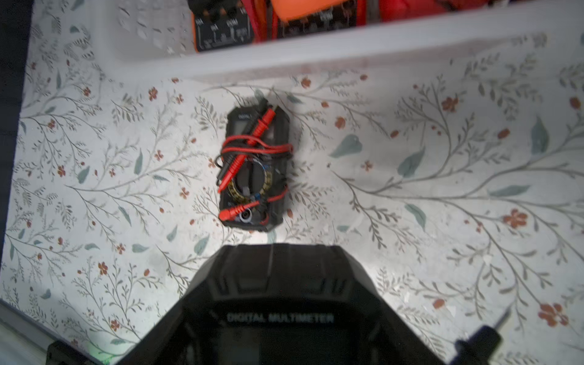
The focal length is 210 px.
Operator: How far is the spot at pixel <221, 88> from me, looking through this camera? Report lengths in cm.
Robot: Roughly 25.1 centimetres
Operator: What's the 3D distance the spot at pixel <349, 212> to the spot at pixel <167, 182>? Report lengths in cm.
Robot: Roughly 23.4 centimetres
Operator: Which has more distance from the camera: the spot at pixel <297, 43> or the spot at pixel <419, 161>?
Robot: The spot at pixel <419, 161>
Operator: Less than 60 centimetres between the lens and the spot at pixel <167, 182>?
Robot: Yes
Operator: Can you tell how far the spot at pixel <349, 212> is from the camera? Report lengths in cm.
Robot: Roughly 21.9 centimetres
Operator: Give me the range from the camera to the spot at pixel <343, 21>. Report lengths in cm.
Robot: Roughly 18.6 centimetres
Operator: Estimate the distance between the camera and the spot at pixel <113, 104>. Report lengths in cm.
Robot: Roughly 29.0 centimetres
